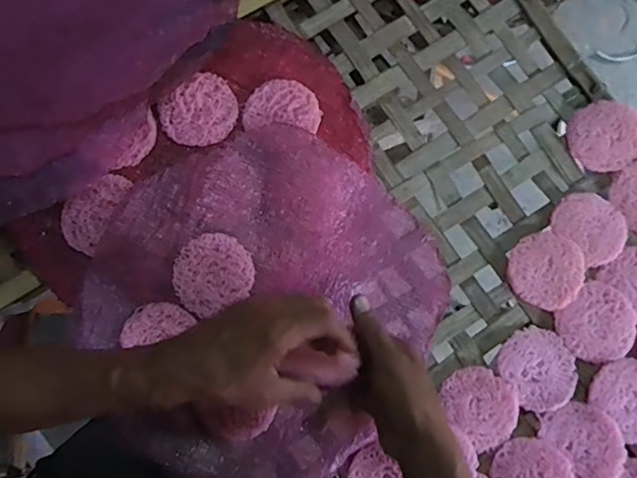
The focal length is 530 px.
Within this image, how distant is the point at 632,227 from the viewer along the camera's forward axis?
58.9cm

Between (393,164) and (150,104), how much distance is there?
261 millimetres

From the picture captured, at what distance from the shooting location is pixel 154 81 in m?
0.52

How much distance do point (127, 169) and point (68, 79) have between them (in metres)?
0.11

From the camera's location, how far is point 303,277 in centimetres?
52.8

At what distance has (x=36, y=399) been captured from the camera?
36.0cm

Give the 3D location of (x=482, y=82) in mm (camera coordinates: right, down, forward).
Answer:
(181, -174, 605)

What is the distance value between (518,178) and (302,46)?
0.28m

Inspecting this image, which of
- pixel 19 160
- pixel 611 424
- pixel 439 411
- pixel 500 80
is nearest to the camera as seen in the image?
pixel 439 411

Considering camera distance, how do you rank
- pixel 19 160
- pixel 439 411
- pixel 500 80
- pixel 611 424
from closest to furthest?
pixel 439 411 → pixel 19 160 → pixel 611 424 → pixel 500 80

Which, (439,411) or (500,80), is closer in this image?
(439,411)

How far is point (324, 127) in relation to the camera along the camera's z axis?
1.828 feet

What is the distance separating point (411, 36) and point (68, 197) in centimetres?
40.8

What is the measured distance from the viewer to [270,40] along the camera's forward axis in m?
0.56

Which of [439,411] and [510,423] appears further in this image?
[510,423]

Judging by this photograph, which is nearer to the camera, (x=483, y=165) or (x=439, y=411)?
(x=439, y=411)

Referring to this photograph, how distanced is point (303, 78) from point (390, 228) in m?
0.18

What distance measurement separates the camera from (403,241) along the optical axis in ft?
1.86

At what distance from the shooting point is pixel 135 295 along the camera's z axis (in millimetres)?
495

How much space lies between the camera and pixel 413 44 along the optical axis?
60.4cm

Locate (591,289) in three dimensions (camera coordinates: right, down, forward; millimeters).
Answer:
(279, 52, 568)

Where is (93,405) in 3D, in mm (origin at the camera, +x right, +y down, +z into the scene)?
(-161, 119, 366)

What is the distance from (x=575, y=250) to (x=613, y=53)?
148.2cm
